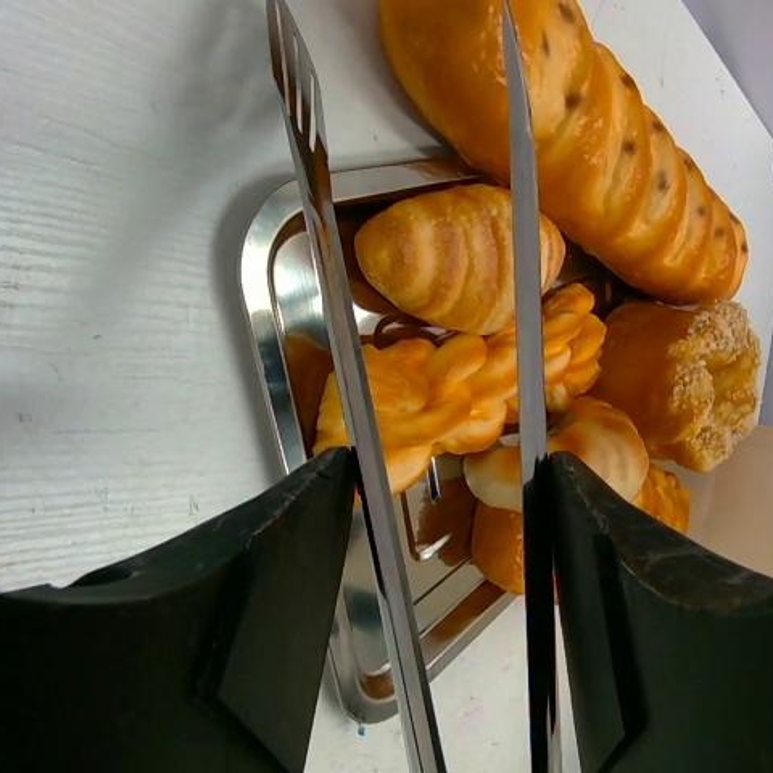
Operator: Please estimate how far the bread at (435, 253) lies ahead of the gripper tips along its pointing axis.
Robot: Around 12.0 centimetres
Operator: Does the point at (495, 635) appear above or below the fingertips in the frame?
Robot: Below
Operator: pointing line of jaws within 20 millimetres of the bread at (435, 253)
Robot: No
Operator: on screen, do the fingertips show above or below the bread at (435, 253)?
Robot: Below
